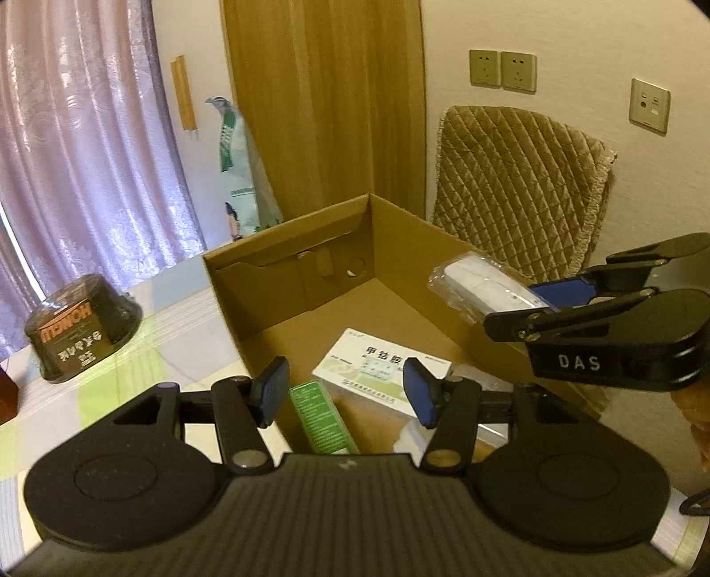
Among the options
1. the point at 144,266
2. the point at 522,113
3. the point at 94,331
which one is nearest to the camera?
the point at 94,331

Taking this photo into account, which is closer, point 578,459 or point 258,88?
point 578,459

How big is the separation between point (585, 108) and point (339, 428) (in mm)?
680

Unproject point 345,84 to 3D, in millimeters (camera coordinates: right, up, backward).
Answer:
(-5, 413, -597)

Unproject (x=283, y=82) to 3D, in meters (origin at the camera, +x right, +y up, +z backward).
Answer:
(-0.118, 0.369, -0.521)

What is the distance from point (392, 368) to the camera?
30.8cm

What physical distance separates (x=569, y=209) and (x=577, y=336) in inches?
21.67

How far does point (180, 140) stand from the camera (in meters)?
0.987

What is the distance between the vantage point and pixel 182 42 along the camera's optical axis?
601 mm

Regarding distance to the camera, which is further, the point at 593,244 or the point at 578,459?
the point at 593,244

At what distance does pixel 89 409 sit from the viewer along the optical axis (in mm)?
302

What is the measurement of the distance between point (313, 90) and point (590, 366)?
0.638m

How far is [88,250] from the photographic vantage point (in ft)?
3.460

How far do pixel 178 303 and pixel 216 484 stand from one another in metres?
0.471

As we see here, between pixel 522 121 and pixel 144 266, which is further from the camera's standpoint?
pixel 144 266

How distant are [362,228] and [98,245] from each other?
1.259 metres

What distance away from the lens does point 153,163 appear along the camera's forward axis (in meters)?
1.079

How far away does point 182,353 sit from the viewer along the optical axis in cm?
37.9

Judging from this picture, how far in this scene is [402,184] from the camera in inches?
33.17

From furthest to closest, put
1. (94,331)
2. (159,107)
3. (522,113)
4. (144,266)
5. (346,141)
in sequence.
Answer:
1. (144,266)
2. (159,107)
3. (346,141)
4. (522,113)
5. (94,331)

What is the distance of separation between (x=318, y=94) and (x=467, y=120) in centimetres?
32.8

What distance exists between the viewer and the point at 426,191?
91.1cm

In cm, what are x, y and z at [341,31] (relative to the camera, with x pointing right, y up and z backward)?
(-1.3, 50.9, -52.7)
